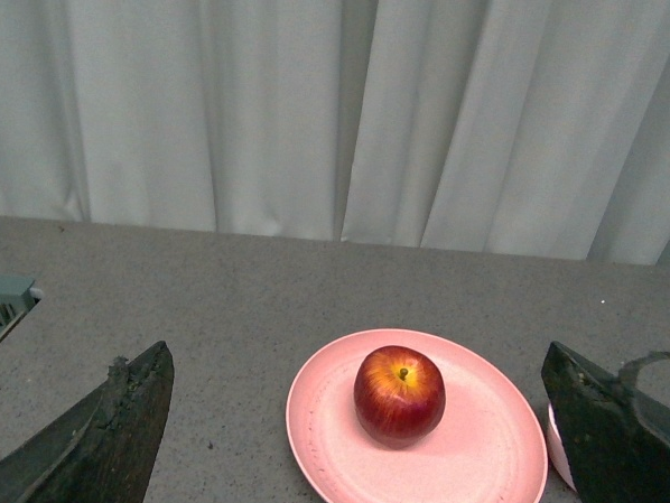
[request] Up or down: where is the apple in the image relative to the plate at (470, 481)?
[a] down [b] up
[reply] b
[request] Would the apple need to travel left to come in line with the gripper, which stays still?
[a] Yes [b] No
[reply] a
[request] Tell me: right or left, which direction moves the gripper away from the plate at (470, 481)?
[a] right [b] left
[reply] b
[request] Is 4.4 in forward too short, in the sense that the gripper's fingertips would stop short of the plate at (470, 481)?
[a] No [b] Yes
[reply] b
